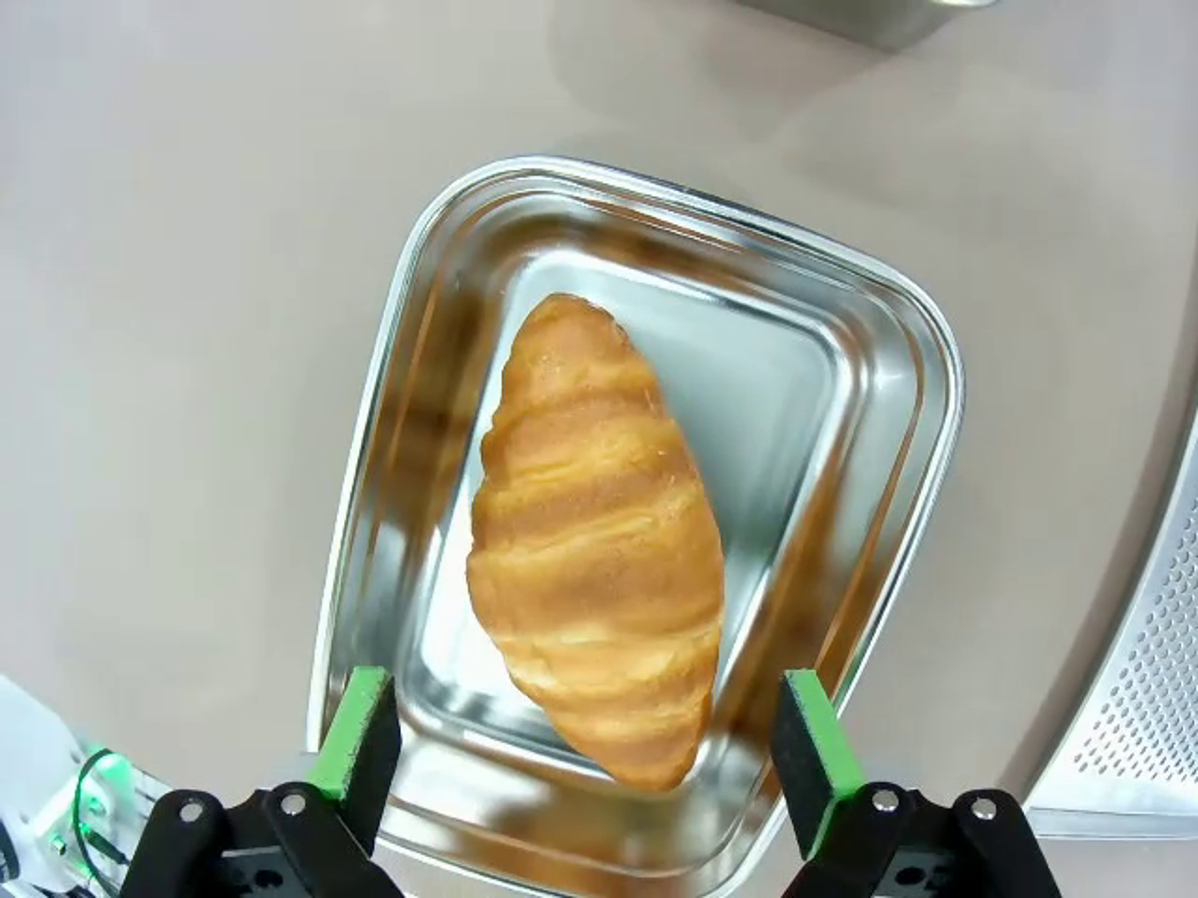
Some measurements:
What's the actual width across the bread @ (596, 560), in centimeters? 6.4 centimeters.
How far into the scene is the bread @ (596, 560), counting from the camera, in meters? 0.161 meters.
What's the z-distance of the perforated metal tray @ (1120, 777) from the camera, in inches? 8.4 inches.
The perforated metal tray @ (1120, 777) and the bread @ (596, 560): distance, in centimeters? 26.4 centimeters.
